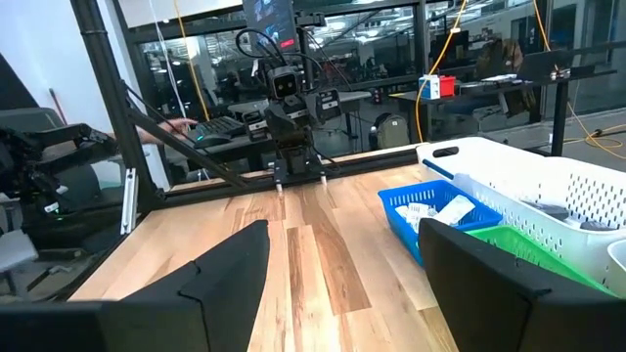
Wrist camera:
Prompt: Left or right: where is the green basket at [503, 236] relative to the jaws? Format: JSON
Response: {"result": "right"}

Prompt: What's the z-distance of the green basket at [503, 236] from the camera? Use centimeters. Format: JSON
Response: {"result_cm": 35.4}

